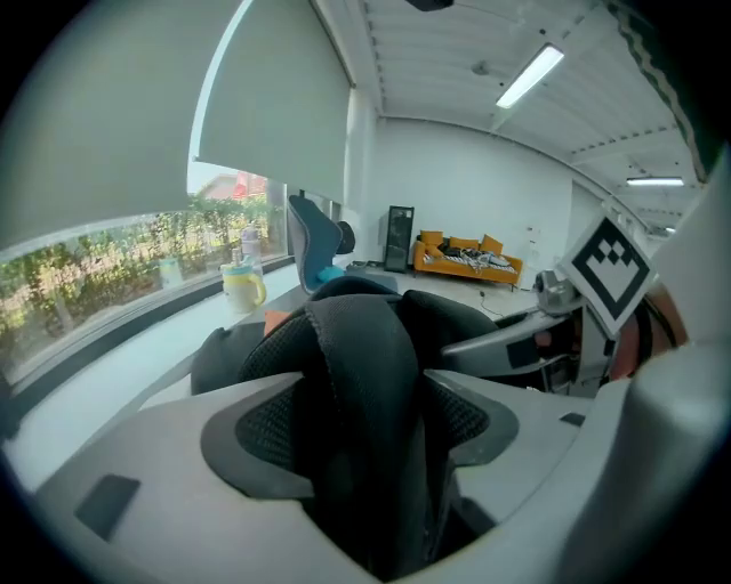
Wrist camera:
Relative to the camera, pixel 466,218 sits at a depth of 282.1 cm.
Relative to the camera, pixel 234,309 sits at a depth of 54.5 cm.
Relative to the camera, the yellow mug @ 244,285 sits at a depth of 53.9 cm.
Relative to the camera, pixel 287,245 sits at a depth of 133.5 cm.
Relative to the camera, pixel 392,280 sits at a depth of 101.5 cm.
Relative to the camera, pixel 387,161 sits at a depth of 274.8 cm.
